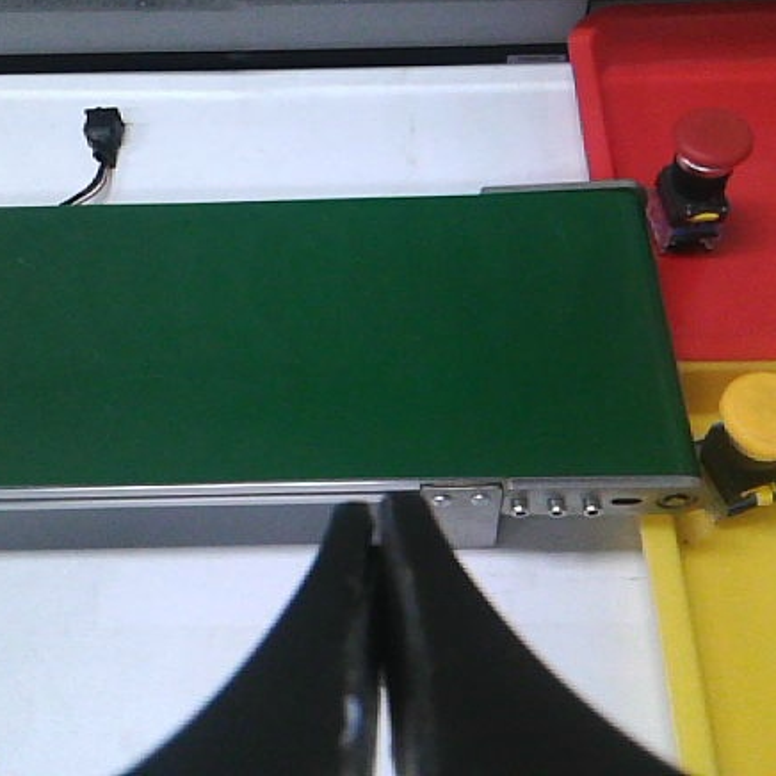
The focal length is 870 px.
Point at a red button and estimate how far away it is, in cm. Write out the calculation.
Location: (711, 136)
Opposite edges: (675, 140), (751, 140)
Size in the image = 751 - 675 = 76 px
Physical size ≈ 3.5 cm
Depth = focal length · physical size / size in the image = 870 · 3.5 / 76 = 40.1 cm
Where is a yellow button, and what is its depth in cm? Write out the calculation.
Location: (771, 415)
Opposite edges: (769, 372), (769, 460)
Size in the image = 460 - 372 = 88 px
Physical size ≈ 3.6 cm
Depth = focal length · physical size / size in the image = 870 · 3.6 / 88 = 35.6 cm
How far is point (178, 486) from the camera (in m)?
0.351
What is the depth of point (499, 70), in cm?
57.4
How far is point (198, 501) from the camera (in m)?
0.356
